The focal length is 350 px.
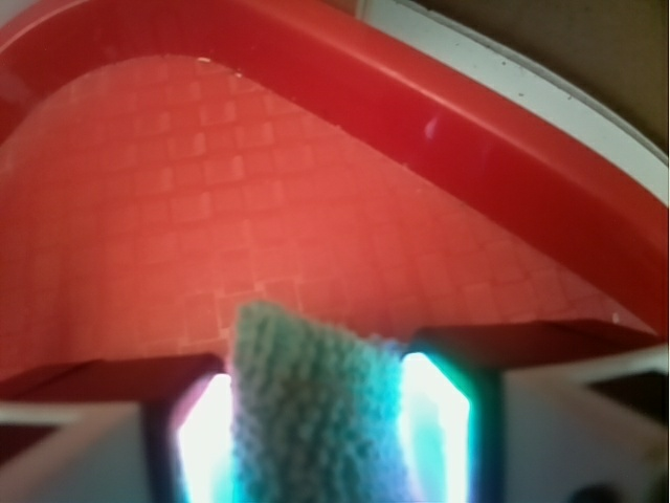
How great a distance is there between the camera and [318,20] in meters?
0.072

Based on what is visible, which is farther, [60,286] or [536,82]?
[536,82]

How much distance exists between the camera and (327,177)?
8.0 centimetres

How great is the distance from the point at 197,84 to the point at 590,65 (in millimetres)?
112

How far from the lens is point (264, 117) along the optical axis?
8.4 centimetres

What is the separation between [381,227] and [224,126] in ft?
0.148

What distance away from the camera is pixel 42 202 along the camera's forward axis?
7.6 centimetres

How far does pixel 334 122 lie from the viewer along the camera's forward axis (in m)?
0.083

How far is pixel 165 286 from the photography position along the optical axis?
0.235 feet

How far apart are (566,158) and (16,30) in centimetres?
12.9

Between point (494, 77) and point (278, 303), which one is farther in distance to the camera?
point (494, 77)

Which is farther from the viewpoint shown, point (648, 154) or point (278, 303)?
point (648, 154)

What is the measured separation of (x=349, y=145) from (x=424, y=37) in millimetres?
51

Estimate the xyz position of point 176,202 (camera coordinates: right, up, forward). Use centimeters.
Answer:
(-3.2, 1.2, 7.7)

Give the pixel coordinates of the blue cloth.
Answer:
(314, 415)

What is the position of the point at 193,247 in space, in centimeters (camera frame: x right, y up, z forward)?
(-2.7, 0.2, 7.4)

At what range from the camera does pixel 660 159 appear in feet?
0.311

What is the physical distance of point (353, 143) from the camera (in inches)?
3.26
